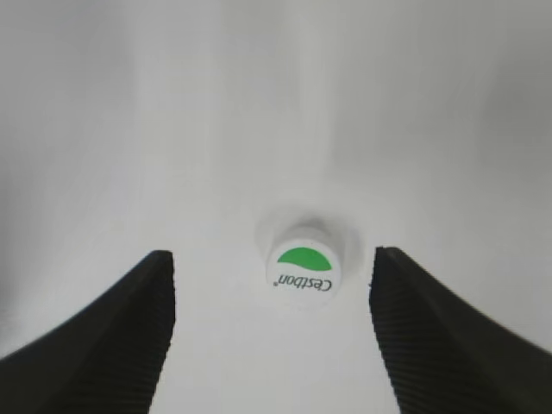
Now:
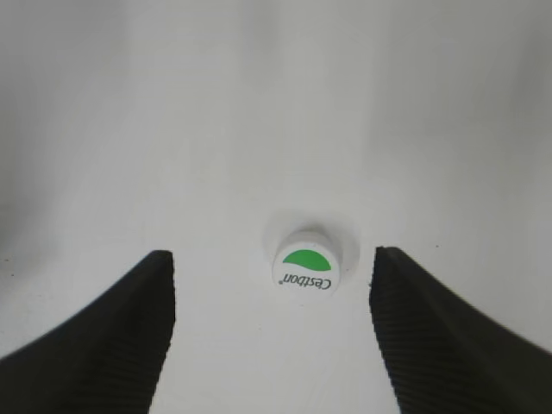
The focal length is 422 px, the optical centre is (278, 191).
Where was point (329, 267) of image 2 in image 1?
[329, 267]
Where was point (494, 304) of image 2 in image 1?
[512, 304]
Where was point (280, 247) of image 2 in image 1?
[275, 246]
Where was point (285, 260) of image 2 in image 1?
[280, 260]
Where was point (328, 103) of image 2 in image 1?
[324, 85]
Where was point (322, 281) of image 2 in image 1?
[321, 282]
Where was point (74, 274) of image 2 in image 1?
[51, 279]
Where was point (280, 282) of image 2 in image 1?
[275, 284]
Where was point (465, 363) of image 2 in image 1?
on the gripper
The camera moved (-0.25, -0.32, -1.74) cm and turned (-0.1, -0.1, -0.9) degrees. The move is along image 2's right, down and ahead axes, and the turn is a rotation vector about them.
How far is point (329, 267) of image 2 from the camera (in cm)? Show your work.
In image 1: (329, 267)
Lens distortion: small
With the camera's turn undone = (329, 267) rotated by (0.1, 0.1, 0.9) degrees = (329, 267)
Disparity in x = 329 - 329 = 0 px, too small to triangulate
Estimated depth ~ 18.3 cm
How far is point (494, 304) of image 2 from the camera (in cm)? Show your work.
In image 1: (512, 304)
Lens distortion: small
With the camera's turn undone = (512, 304) rotated by (0.1, 0.1, 0.9) degrees = (511, 307)
Disparity in x = 511 - 494 = 17 px
Pixels from centre = 511 - 278 = 233 px
Depth = (focal length * move right - pixels from centre * move ahead) / disparity = (422 * (-0.25) - 233 * (-1.74)) / 17 = (-105.5 - (-405.42)) / 17 = 299.92 / 17 = 17.6 cm
